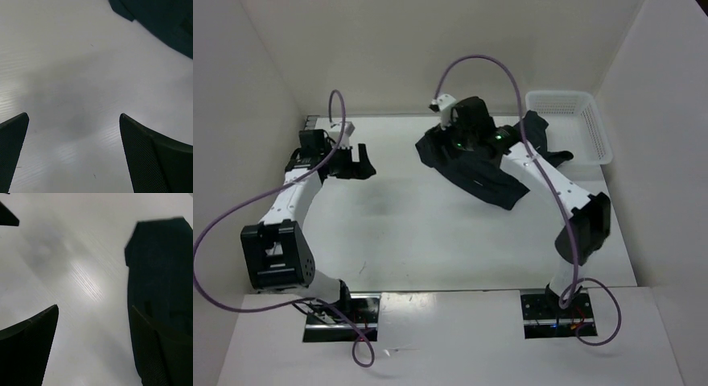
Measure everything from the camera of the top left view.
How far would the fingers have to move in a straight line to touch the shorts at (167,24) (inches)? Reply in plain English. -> The separation between the fingertips and the shorts at (167,24) measures 12.5 inches.
